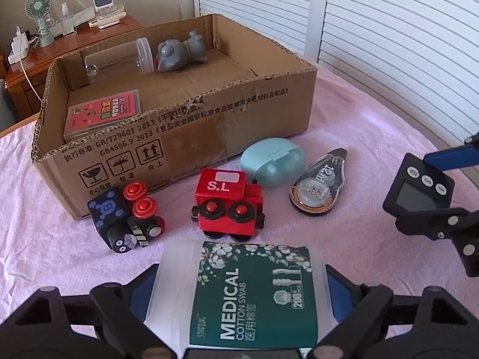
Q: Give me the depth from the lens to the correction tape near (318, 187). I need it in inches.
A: 9.5
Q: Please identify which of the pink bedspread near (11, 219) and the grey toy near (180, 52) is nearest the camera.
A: pink bedspread
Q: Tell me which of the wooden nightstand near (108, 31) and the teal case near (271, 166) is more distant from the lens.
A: wooden nightstand
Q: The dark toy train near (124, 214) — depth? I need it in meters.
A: 0.200
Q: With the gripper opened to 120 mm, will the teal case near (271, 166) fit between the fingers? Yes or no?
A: Yes.
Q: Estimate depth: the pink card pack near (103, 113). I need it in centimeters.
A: 27.8
